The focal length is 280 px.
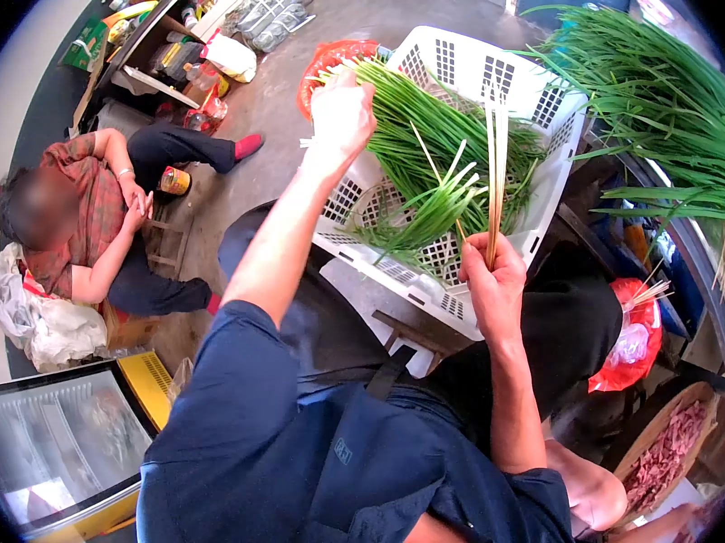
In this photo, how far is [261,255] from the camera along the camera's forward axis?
0.290 metres

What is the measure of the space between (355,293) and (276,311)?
21.29 inches

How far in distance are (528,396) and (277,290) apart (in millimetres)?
320

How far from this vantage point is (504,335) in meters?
0.258

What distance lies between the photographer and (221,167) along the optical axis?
0.888 m

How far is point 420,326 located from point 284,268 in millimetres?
549

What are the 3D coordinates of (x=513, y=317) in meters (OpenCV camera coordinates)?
(0.158, 0.047, 0.258)

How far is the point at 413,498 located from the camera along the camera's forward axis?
15.3 cm

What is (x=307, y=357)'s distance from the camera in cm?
38.8

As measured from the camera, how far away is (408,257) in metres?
0.531

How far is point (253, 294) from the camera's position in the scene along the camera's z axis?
0.282m

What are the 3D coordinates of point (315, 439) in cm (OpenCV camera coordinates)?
(-4.1, 14.9, 21.2)

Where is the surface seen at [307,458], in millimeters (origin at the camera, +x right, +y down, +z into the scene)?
(-44, 150, 184)

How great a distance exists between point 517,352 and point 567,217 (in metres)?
0.486

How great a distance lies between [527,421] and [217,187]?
47.22 inches

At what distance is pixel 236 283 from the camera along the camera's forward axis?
0.286 meters

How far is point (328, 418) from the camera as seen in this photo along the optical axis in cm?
25.7
